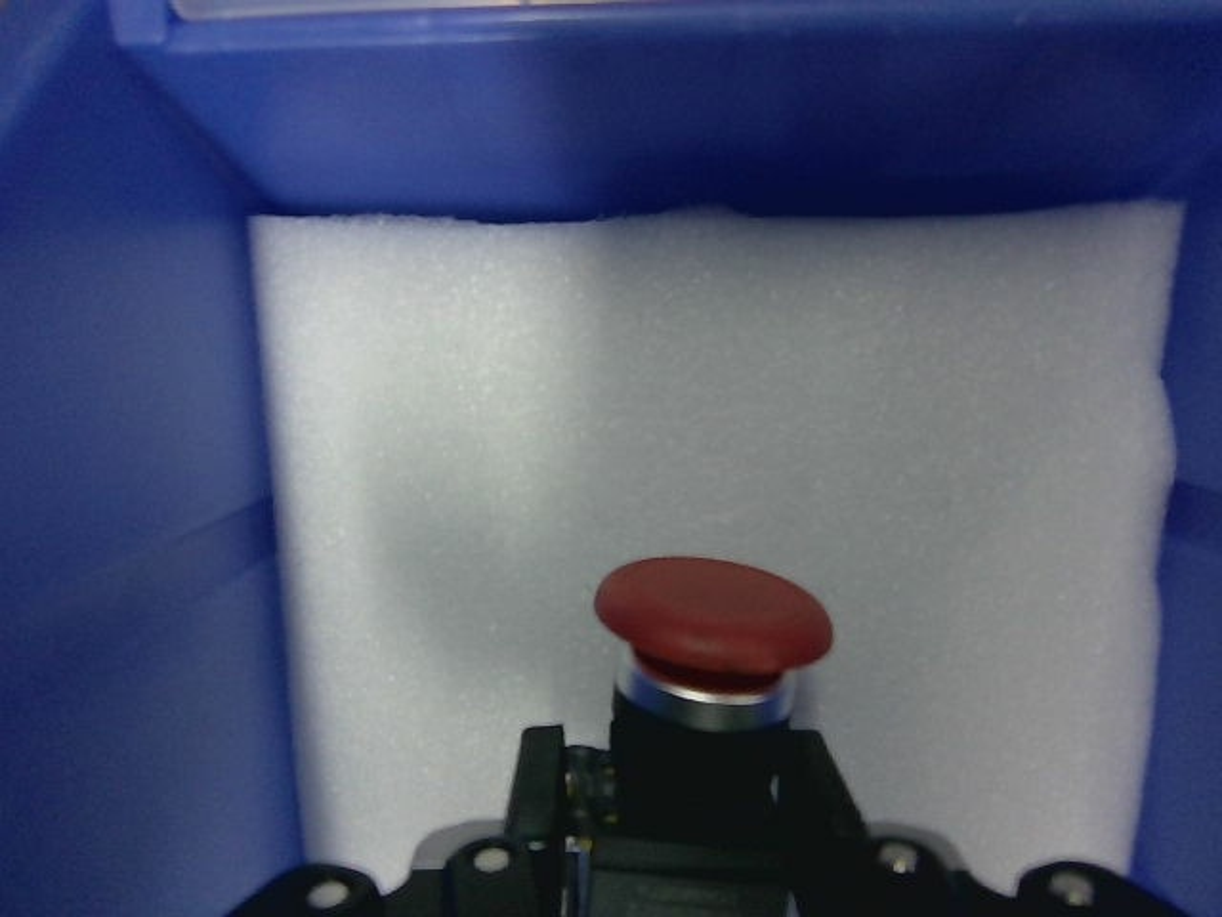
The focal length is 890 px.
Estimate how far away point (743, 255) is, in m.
0.164
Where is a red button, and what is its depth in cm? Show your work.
Position in the image: (707, 621)
Edges: (599, 614), (831, 631)
Span in the image = sqrt((831 - 599)^2 + (631 - 614)^2) = 233 px
Actual span: about 3.7 cm
Depth = focal length * actual span / span in the image = 890 * 3.7 / 233 = 14.1 cm
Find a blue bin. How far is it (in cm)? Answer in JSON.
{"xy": [155, 128], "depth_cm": 13.3}
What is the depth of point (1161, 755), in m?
0.172
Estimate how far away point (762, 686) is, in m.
0.138
